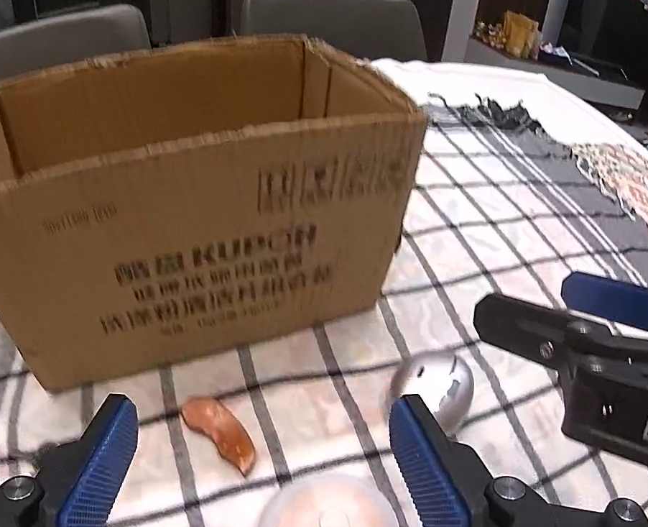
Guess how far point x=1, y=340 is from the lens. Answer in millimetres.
approximately 245 mm
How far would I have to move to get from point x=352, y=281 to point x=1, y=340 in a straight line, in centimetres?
approximately 24.6 cm
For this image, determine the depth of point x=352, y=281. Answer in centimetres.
approximately 27.3 cm
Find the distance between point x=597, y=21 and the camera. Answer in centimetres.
approximately 256.2 cm
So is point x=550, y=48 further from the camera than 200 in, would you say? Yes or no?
no
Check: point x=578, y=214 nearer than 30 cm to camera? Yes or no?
no
